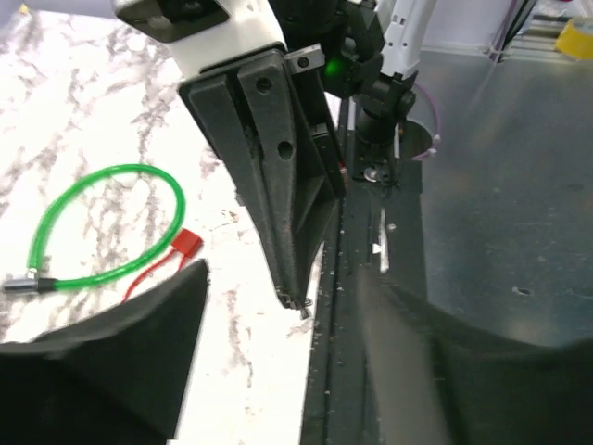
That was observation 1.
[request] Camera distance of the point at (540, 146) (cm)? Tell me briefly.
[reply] Somewhere near 63.5 centimetres.
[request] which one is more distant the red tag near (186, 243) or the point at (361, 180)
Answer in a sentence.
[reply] The more distant is the point at (361, 180).
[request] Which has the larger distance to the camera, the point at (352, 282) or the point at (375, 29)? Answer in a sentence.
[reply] The point at (352, 282) lies farther out.
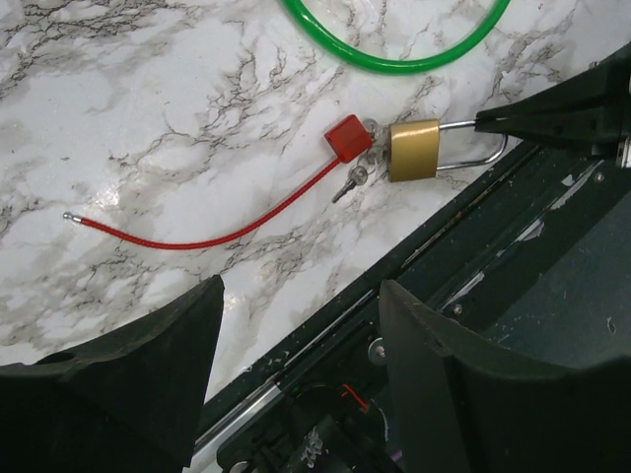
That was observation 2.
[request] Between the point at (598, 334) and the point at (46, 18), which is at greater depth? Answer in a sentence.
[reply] The farther one is the point at (598, 334).
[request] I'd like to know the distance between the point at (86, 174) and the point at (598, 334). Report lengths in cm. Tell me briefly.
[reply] ~60.9 centimetres
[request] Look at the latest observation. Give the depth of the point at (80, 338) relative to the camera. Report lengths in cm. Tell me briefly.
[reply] About 32.3 centimetres from the camera.
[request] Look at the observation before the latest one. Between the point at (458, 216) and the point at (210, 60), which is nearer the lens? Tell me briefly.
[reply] the point at (210, 60)
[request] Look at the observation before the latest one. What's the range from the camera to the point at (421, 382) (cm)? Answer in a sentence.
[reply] It's 7.9 centimetres away.
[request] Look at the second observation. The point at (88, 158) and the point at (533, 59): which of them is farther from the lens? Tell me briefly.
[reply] The point at (533, 59).
